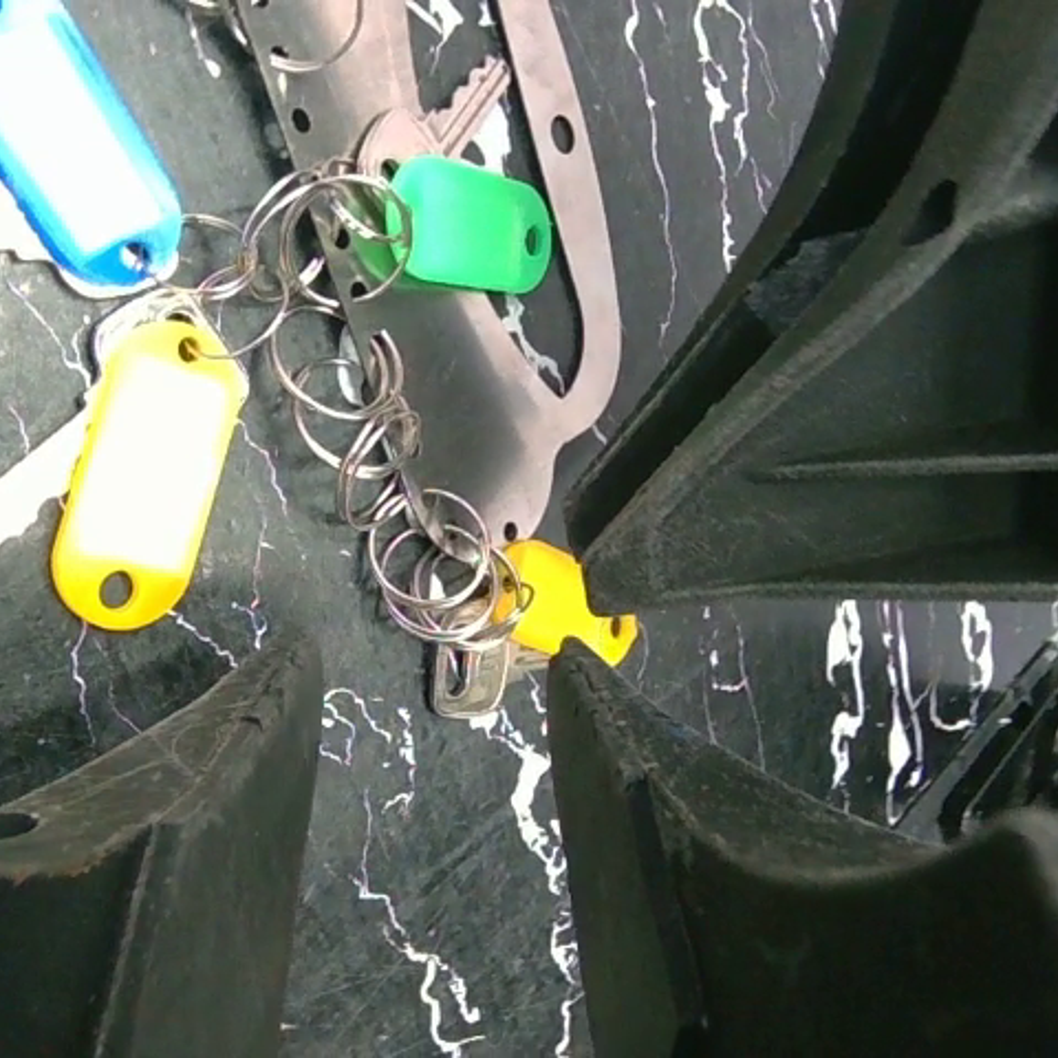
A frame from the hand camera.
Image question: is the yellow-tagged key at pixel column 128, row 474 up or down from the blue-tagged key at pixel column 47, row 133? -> down
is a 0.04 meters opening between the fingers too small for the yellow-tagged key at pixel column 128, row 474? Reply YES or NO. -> NO
